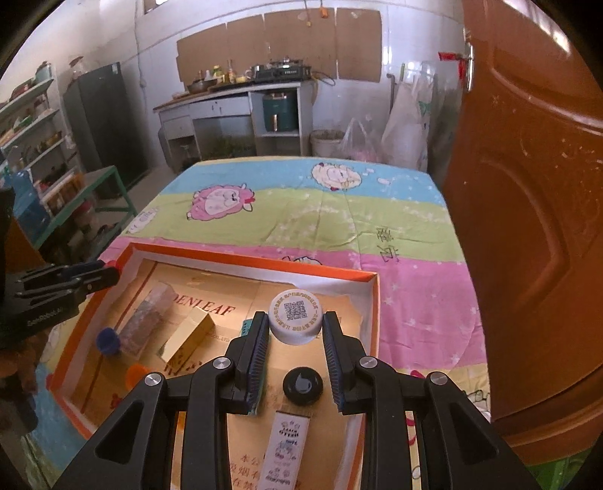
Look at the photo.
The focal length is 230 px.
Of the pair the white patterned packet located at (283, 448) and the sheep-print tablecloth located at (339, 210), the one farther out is the sheep-print tablecloth.
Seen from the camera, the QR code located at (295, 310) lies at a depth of 12.0 centimeters.
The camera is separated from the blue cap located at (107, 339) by 17.1 centimeters.
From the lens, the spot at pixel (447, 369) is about 15.7 centimeters away.
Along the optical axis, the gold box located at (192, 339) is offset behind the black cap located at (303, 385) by 2.9 centimeters.
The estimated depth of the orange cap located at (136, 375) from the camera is 14.8 centimeters.
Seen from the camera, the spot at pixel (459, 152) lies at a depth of 61.1 centimeters.
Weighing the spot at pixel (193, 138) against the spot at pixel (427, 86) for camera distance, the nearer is the spot at pixel (427, 86).
